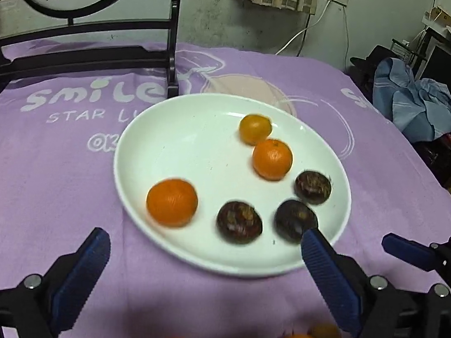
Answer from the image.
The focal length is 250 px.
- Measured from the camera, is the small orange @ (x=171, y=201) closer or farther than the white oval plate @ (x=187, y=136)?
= closer
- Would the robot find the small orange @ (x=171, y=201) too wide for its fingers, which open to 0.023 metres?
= yes
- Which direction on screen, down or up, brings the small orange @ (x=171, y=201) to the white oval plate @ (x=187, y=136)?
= up
